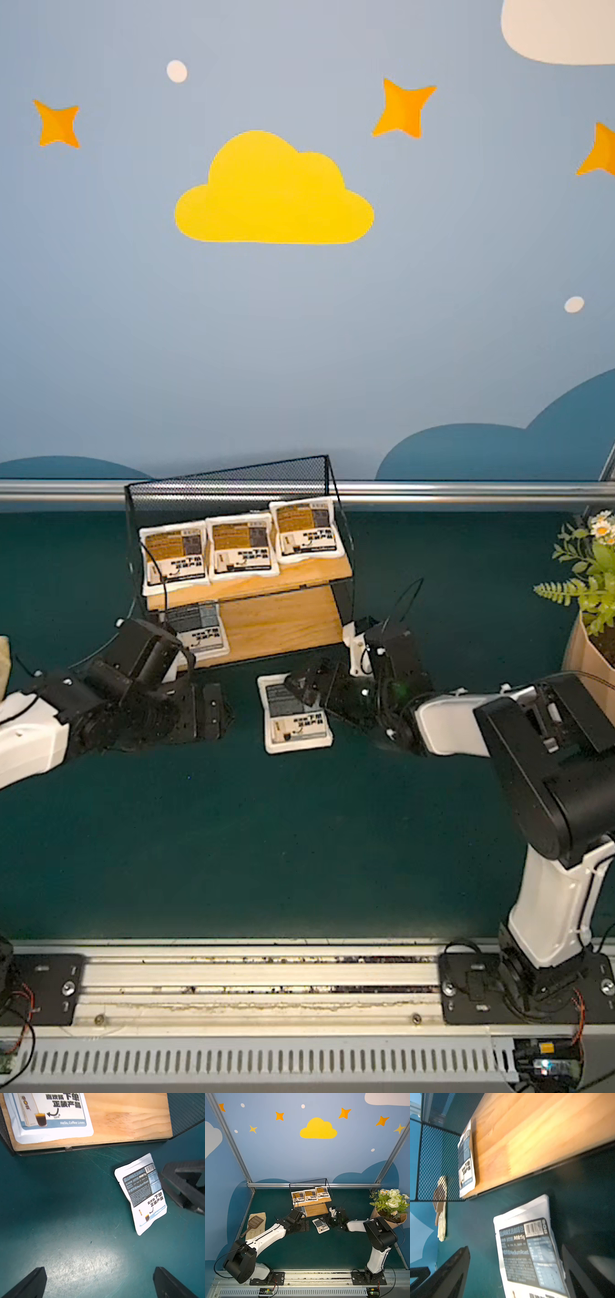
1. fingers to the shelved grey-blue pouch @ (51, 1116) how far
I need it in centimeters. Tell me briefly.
Distance from the claw tips to the shelved grey-blue pouch @ (51, 1116) is estimated at 16.7cm.
